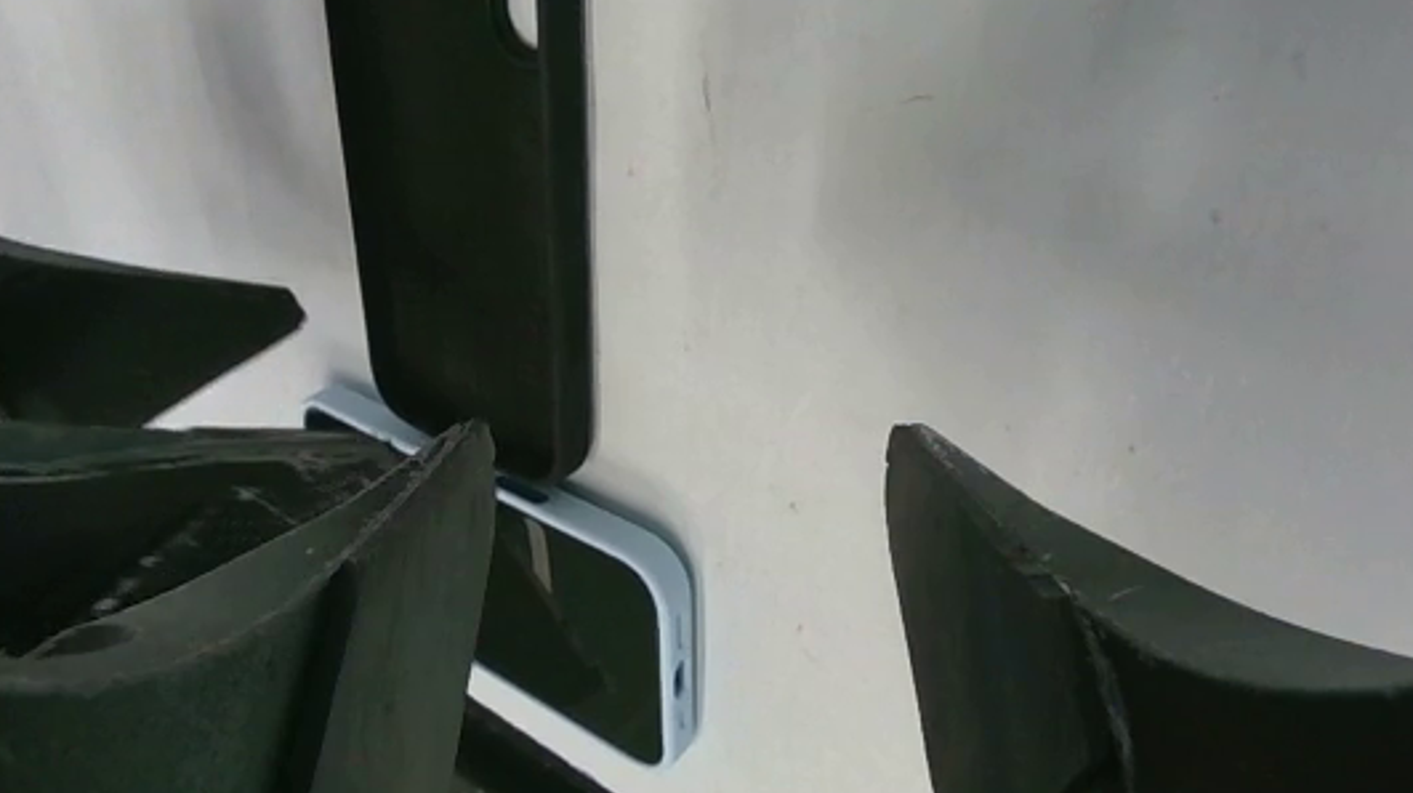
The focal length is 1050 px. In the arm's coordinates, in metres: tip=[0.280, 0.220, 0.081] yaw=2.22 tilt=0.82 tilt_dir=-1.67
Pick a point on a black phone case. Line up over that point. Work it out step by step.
Black phone case: at (459, 118)
Spot straight below the gripper: (906, 315)
Offset right in the picture ≈ -0.114 m
Offset up in the picture ≈ 0.026 m
Picture right, in the arm's axes = (cos(yaw), sin(yaw)) = (cos(2.22), sin(2.22)) = (-0.605, 0.797)
Picture up, in the arm's axes = (-sin(yaw), cos(yaw)) = (-0.797, -0.605)
Move = offset right · picture right + offset up · picture up = -0.114 · (-0.605, 0.797) + 0.026 · (-0.797, -0.605) = (0.048, -0.107) m
Goal = tip + move = (0.280, 0.220) + (0.048, -0.107) = (0.328, 0.113) m
Length of the move = √(0.048² + (-0.107)²) = 0.117 m
Lined up before the move (within 0.02 m)? 0.117 ≥ 0.02, so no
